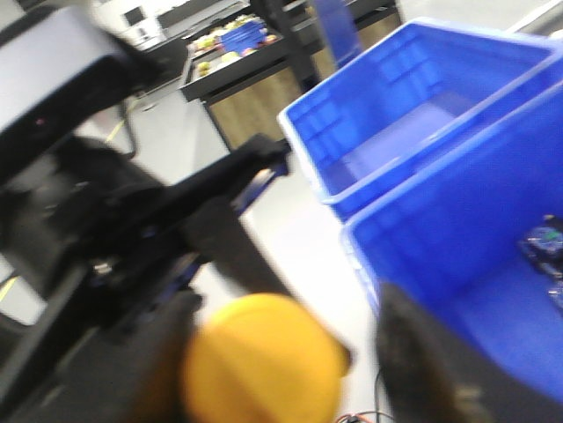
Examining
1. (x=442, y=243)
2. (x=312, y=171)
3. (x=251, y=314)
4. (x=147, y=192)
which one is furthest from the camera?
(x=312, y=171)

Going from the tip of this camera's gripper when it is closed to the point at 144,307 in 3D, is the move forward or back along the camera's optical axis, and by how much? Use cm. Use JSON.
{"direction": "forward", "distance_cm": 4.9}

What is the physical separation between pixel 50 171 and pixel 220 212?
0.07 metres

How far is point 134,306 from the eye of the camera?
0.16 m

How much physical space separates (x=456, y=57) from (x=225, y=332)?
0.76 m

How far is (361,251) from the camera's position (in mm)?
460

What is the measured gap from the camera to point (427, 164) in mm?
448

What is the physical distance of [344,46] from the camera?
2.881 ft

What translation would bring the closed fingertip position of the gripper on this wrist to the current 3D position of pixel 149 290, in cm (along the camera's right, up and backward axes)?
(-5.3, -0.2, -5.2)

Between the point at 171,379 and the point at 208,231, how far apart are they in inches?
3.03

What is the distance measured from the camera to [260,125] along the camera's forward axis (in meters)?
2.88

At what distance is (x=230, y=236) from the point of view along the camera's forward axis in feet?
0.53

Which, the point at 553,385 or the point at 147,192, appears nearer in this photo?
the point at 147,192

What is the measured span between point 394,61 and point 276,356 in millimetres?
842

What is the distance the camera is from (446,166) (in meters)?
0.44

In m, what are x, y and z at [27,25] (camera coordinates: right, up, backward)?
(-0.082, 0.057, -0.142)

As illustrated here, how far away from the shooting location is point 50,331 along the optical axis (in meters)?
0.15

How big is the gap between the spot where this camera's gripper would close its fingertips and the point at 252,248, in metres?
0.04

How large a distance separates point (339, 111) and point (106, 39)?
766 mm

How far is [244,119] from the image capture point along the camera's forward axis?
2843 millimetres

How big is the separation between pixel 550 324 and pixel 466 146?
19.1cm

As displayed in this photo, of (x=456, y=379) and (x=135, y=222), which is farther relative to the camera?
(x=135, y=222)

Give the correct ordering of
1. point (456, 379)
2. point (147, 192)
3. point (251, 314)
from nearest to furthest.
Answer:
1. point (456, 379)
2. point (251, 314)
3. point (147, 192)

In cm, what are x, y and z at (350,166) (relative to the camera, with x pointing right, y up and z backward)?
(14.3, 6.9, -86.2)

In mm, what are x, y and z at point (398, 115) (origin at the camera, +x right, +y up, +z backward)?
(247, 177, -894)

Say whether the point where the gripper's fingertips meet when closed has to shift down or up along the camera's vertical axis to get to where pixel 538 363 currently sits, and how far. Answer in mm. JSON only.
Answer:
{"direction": "down", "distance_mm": 119}
